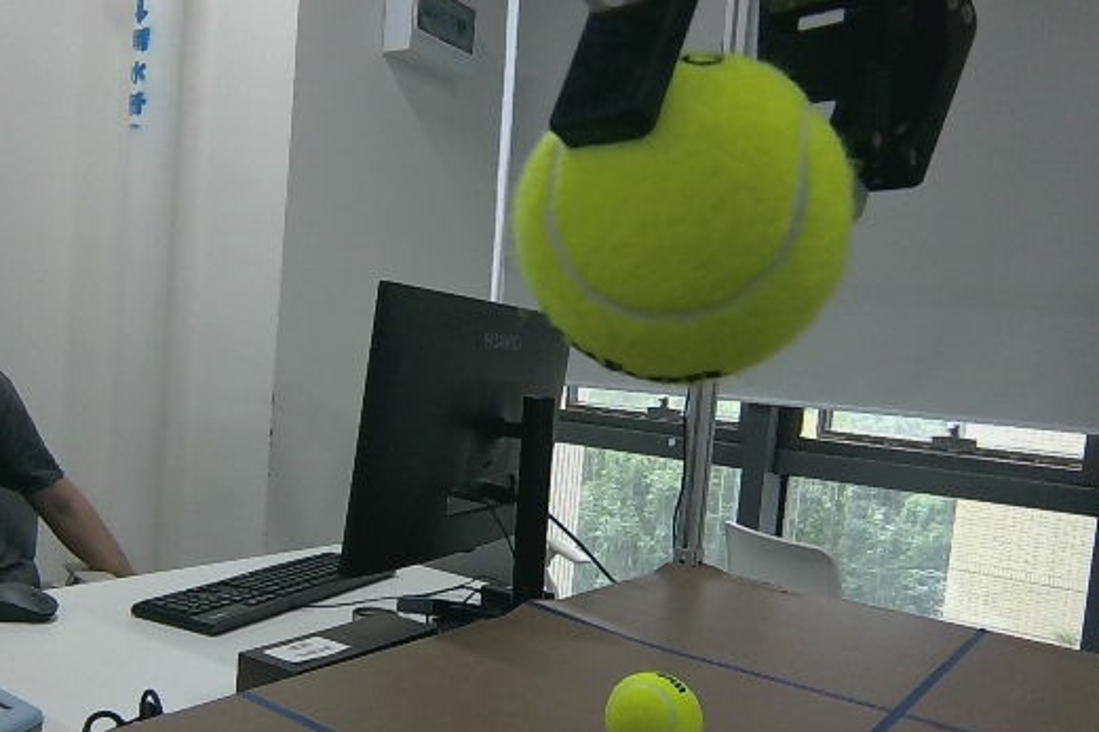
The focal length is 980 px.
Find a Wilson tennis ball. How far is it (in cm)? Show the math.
Location: (682, 249)
Opposite edges: (545, 309), (841, 141)
Apparent size = √((841 − 545)² + (309 − 141)²) = 340 px
Physical size ≈ 7.1 cm
Distance = focal length × physical size / apparent size = 980 × 7.1 / 340 = 20.5 cm
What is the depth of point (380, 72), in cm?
256.1
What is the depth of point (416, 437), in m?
1.094
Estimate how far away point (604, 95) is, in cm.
18.9
